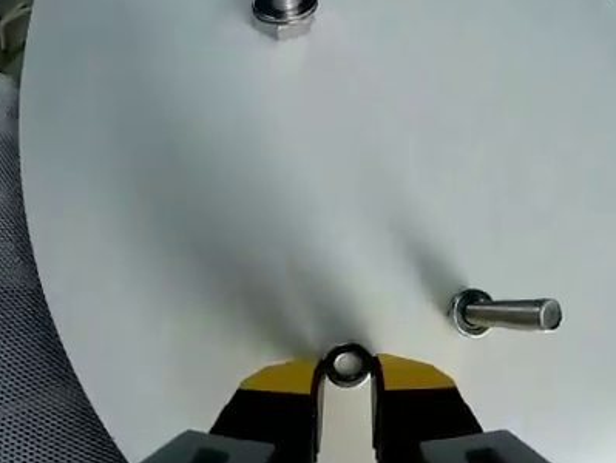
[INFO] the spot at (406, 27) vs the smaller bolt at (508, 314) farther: The spot at (406, 27)
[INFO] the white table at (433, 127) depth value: 14.4 centimeters
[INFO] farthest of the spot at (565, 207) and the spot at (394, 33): The spot at (394, 33)
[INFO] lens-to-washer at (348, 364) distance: 12.4 centimeters
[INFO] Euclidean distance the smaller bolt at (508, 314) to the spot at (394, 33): 15.9 centimeters
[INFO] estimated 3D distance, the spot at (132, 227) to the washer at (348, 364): 11.6 centimeters
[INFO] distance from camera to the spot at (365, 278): 13.2 centimeters
